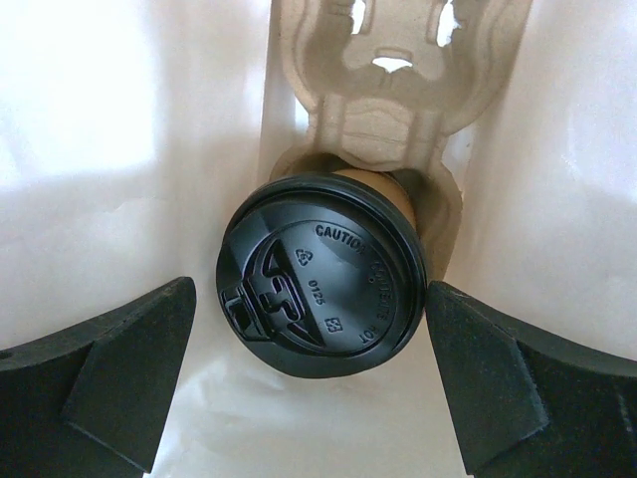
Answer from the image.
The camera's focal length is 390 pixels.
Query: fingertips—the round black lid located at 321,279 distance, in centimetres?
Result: The separation between the fingertips and the round black lid located at 321,279 measures 2.5 cm.
